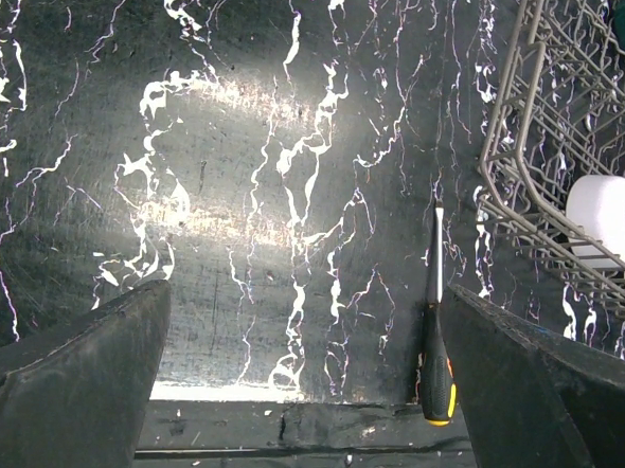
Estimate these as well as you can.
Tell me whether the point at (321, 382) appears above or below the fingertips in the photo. Below.
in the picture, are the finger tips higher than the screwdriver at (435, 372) Yes.
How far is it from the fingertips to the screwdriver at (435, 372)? 0.280 m.
